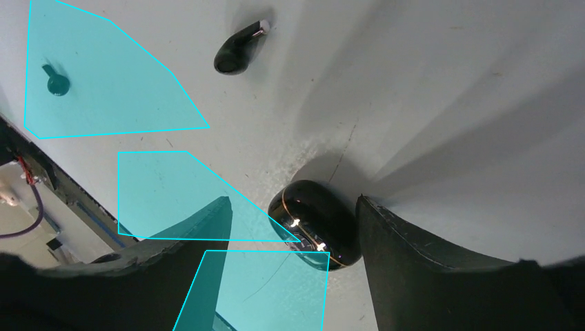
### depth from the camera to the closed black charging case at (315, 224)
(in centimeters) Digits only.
14.4

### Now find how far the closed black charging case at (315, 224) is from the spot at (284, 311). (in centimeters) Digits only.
16.5

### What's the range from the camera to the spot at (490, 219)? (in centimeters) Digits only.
11.9

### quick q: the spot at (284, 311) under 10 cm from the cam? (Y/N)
N.

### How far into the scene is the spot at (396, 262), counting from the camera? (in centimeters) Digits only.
9.1

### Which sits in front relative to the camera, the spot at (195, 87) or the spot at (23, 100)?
spot at (195, 87)

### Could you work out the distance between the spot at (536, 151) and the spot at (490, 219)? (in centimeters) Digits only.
3.4

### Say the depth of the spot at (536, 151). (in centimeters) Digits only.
9.8

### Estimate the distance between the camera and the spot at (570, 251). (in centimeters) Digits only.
10.9

